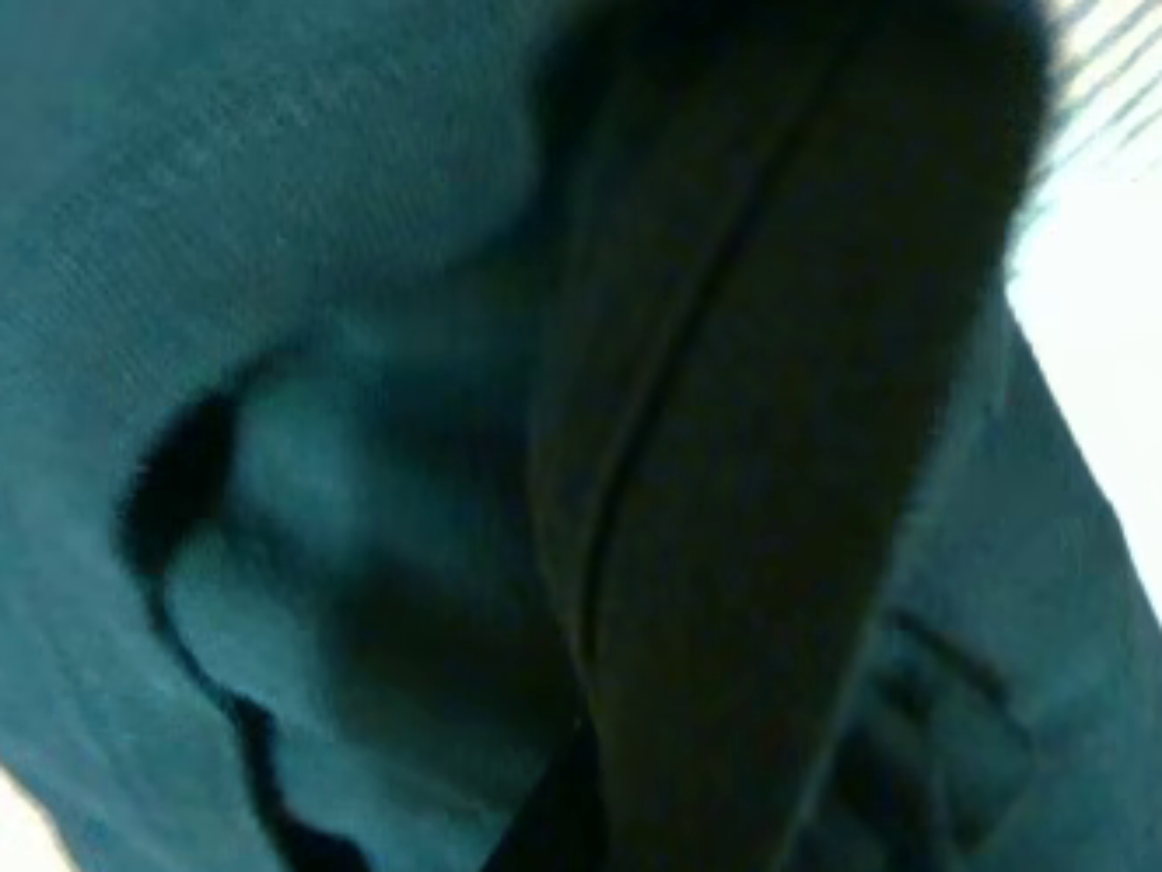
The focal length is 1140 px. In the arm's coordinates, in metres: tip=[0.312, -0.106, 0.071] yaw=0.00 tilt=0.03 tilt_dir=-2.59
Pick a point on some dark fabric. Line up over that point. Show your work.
Dark fabric: pixel (57, 190)
Where the gripper would land: (676, 349)
Offset right in the image ≈ -0.084 m
Offset up in the image ≈ 0.027 m
Image right, in the arm's axes = (cos(yaw), sin(yaw)) = (cos(0.00), sin(0.00)) = (1.000, 0.000)
Image up, in the arm's axes = (-sin(yaw), cos(yaw)) = (0.000, 1.000)
Move = offset right × image right + offset up × image up = -0.084 × (1.000, 0.000) + 0.027 × (0.000, 1.000) = (-0.084, 0.027) m
New position = tip + move = (0.312, -0.106) + (-0.084, 0.027) = (0.228, -0.079) m
Length of the move = √((-0.084)² + 0.027²) = 0.088 m
Lined up to begin with (within 0.02 m)? 0.088 ≥ 0.02, so no
